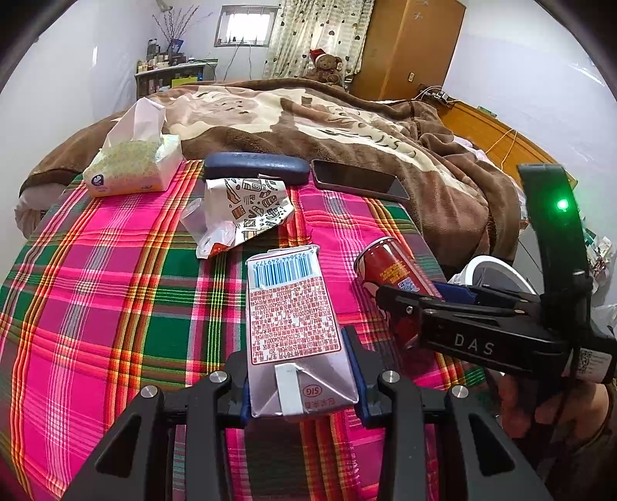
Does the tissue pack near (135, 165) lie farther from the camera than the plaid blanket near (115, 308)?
yes
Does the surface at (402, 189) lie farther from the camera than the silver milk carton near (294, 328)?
yes
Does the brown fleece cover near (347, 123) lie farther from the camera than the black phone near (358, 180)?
yes
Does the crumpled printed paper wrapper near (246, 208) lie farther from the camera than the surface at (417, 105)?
no
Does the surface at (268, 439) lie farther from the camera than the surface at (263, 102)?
no
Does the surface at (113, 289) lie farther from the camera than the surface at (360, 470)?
yes
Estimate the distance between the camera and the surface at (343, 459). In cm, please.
11.5 cm
